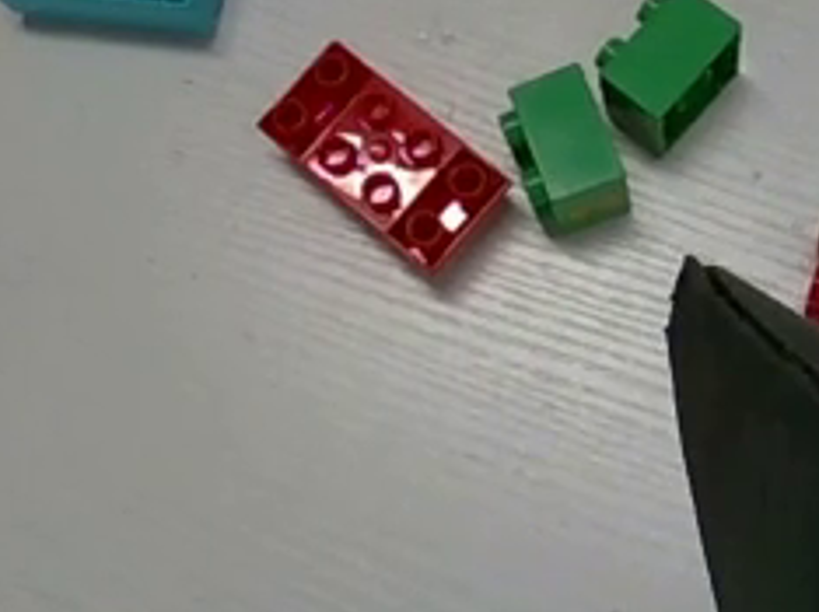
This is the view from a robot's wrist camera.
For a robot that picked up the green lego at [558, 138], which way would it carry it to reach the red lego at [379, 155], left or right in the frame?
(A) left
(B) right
(A)

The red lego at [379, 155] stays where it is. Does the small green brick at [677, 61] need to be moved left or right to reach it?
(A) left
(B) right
(A)

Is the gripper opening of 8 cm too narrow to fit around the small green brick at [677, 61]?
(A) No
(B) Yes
(A)

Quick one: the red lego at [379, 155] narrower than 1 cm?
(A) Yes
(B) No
(B)

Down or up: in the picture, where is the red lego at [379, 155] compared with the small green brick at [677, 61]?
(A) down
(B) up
(A)

